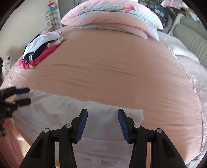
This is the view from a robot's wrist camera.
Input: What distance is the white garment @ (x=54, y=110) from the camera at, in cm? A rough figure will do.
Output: The depth is 17 cm.
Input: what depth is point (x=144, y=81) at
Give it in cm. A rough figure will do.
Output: That's 24 cm.
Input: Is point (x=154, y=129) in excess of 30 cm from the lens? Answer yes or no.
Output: No
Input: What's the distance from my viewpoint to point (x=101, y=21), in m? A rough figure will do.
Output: Looks like 0.49 m.
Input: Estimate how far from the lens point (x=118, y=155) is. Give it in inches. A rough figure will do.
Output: Roughly 5 in.
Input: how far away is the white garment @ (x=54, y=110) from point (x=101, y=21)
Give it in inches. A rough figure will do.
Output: 28 in or so.
